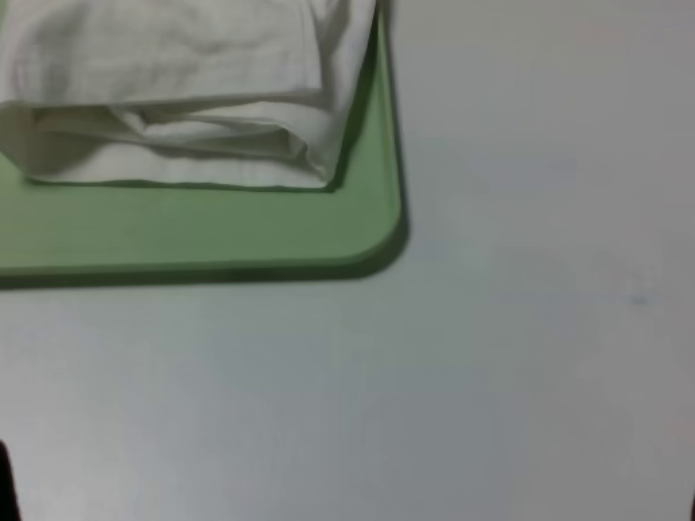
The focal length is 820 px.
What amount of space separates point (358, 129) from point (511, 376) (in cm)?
15.8

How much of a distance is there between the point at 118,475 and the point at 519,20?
1.117 ft

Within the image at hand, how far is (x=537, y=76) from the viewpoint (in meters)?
0.462

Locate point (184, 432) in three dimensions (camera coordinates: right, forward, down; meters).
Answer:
(-0.066, 0.331, 0.070)

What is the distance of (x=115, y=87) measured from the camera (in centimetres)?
37.7

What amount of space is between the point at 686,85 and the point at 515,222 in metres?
0.144

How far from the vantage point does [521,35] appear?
48.3 centimetres

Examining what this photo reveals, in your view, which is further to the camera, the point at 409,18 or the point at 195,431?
the point at 409,18

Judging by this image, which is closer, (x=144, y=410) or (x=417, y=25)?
(x=144, y=410)

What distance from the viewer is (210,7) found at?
0.395m

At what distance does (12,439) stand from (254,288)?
11.9 centimetres

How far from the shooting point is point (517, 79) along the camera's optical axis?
46.0 centimetres

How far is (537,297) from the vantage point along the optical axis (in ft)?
1.212

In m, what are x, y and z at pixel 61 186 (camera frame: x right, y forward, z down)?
(-0.143, 0.410, -0.037)

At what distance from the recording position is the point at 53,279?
0.378 metres

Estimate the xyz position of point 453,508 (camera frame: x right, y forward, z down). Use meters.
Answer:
(0.040, 0.313, 0.094)

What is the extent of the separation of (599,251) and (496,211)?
0.164ft

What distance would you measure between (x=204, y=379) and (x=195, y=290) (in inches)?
1.86

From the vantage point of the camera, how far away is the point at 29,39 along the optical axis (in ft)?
1.200

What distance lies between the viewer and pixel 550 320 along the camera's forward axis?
0.363m
